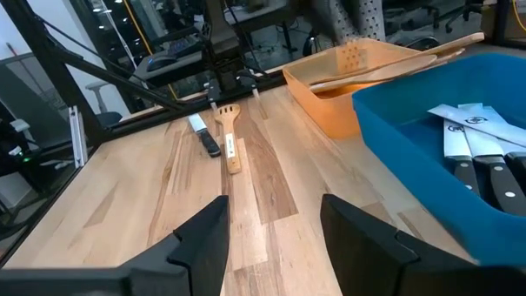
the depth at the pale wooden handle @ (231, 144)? Roughly 48.5 cm from the viewpoint.
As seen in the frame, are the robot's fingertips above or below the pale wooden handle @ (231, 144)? In the frame, the robot's fingertips are below the pale wooden handle @ (231, 144).
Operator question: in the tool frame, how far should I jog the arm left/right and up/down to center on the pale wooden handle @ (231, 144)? To center the pale wooden handle @ (231, 144) on the tool axis, the gripper moves 5.0 cm to the left and 9.5 cm down.
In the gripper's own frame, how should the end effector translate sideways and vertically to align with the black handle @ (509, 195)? To line the gripper up with the black handle @ (509, 195) in its own frame, it should move 20.2 cm to the right and 5.7 cm down.
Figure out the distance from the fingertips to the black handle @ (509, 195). approx 23.7 cm
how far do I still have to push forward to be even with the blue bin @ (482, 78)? 28.3 cm.
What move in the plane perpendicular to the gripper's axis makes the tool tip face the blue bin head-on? 28.9 cm to the right and 2.2 cm up, roughly.
